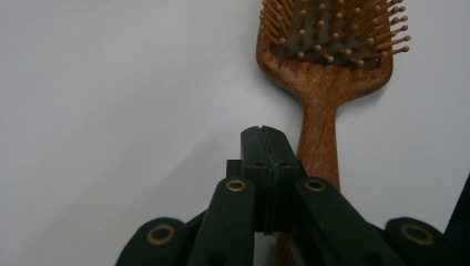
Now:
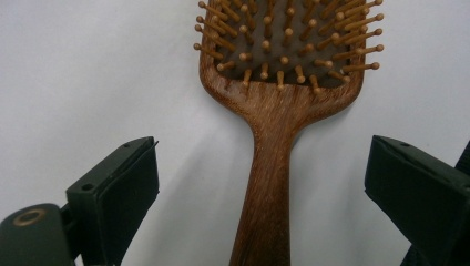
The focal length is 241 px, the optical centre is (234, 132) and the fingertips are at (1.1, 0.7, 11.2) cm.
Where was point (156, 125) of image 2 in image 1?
[213, 99]
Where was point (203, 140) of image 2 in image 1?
[254, 112]
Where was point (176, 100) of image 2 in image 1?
[231, 81]
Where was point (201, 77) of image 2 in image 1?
[257, 57]
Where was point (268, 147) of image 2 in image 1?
[317, 110]
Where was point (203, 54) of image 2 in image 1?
[260, 41]
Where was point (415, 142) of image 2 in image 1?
[441, 125]
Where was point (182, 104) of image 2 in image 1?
[235, 85]
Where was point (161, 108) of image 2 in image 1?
[217, 86]
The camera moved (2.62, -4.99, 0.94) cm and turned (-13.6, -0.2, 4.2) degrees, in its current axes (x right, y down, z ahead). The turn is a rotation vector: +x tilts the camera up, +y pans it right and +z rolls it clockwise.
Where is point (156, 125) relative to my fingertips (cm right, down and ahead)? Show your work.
In image 1: (213, 99)
Lens distortion: small
With the camera's turn undone = (213, 99) rotated by (13.6, 0.2, -4.2) degrees = (208, 39)
Parallax in y = 39 - 125 = -86 px
Pixels from centre = 39 - 132 = -93 px
Depth = (focal length · move down - pixels from centre · move ahead) / parallax = (241 · (-4.99) - (-93) · 0.94) / (-86) = (-1202.59 - (-87.42)) / (-86) = -1115.17 / (-86) = 13.0 cm
Right of the camera = (x - centre x) · depth / focal length = (156 - 234) · 13.0 / 241 = -4.2 cm
Down from the camera = (y - centre y) · depth / focal length = (125 - 132) · 13.0 / 241 = -0.4 cm
From the fingertips = (right, down, depth) - fingertips = (-4.2, -0.4, 13.0) - (1.1, 0.7, 11.2) = (-5.3, -1.1, 1.8) cm
Between the fingers? no
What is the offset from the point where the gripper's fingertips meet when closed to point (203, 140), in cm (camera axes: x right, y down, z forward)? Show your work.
In image 1: (254, 112)
Lens distortion: small
With the camera's turn undone = (254, 112) rotated by (13.6, 0.2, -4.2) degrees = (252, 51)
Parallax in y = 51 - 140 = -89 px
Pixels from centre = 51 - 132 = -81 px
Depth = (focal length · move down - pixels from centre · move ahead) / parallax = (241 · (-4.99) - (-81) · 0.94) / (-89) = (-1202.59 - (-76.14)) / (-89) = -1126.45 / (-89) = 12.7 cm
Right of the camera = (x - centre x) · depth / focal length = (203 - 234) · 12.7 / 241 = -1.6 cm
Down from the camera = (y - centre y) · depth / focal length = (140 - 132) · 12.7 / 241 = 0.4 cm
From the fingertips = (right, down, depth) - fingertips = (-1.6, 0.4, 12.7) - (1.1, 0.7, 11.2) = (-2.7, -0.3, 1.5) cm
Between the fingers? maybe
